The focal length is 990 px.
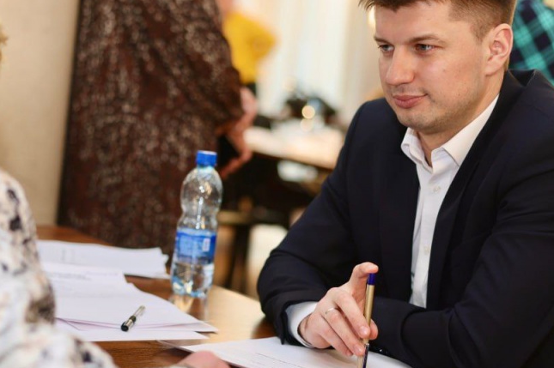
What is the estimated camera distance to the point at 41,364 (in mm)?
901

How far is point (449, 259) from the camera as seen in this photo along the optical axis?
182 centimetres

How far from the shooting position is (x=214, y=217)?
2382 millimetres

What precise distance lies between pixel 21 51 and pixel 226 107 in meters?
0.63

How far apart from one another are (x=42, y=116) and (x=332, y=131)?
137 inches

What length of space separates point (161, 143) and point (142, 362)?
5.04 ft

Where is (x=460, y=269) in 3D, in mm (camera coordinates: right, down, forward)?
(330, 154, 1797)

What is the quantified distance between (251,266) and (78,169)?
416 cm

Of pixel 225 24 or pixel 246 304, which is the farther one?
pixel 225 24

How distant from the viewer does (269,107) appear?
944cm

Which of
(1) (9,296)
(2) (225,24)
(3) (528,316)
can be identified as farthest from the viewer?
(2) (225,24)

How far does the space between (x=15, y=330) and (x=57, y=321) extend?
2.39 ft

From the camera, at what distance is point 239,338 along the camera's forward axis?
1.69 meters

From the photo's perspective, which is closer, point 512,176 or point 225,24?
point 512,176

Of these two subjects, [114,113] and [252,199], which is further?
[252,199]

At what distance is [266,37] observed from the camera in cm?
753

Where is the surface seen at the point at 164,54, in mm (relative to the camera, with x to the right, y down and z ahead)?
(-328, -378, 2859)

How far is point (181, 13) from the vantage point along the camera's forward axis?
112 inches

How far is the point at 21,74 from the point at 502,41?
152cm

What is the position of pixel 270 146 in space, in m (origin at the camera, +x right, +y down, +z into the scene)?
(-0.04, -0.21, 5.46)

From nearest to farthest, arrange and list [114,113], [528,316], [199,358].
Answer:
1. [199,358]
2. [528,316]
3. [114,113]

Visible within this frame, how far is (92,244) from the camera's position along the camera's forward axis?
2340 mm

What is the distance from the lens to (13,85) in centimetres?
285
